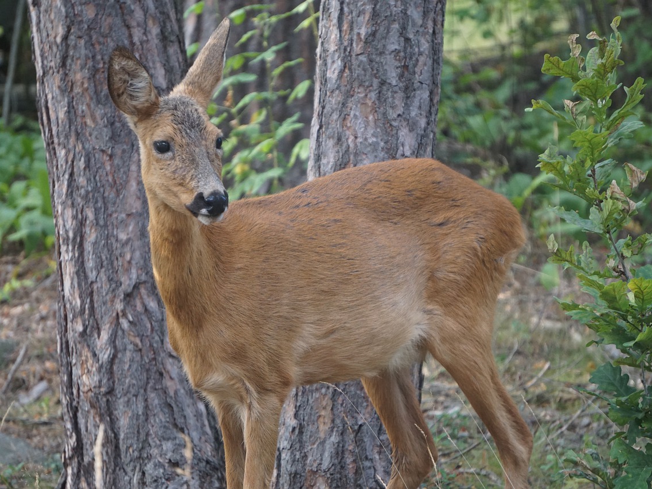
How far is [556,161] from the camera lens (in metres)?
7.39

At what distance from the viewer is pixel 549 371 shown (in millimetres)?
13588

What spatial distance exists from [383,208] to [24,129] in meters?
17.1

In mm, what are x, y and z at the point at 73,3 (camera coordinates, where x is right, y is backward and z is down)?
(-1393, -9094, -1330)

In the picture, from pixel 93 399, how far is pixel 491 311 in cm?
227

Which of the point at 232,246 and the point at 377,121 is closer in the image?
the point at 232,246

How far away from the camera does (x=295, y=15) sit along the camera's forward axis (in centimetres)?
1673

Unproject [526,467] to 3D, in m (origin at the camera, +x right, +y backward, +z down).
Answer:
(1.07, -8.81, 1.19)

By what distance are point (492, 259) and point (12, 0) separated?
19.1 m

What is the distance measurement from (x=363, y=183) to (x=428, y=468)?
72.9 inches

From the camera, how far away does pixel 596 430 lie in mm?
11495

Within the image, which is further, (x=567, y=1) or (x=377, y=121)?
(x=567, y=1)

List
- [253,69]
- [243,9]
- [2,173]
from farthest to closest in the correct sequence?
[2,173] > [253,69] > [243,9]

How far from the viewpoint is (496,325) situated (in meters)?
15.1

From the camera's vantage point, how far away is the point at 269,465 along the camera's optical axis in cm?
782

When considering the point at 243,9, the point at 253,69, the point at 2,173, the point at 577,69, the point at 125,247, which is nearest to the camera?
the point at 577,69

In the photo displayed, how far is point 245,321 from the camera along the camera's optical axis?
25.7 ft

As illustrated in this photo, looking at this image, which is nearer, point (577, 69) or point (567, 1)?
point (577, 69)

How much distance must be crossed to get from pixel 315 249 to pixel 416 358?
1.00 meters

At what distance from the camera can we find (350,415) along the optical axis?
9587mm

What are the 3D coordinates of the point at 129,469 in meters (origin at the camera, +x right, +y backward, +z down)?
(-1.10, -9.22, 1.26)

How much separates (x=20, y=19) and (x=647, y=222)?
10259mm

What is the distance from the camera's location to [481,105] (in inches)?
912
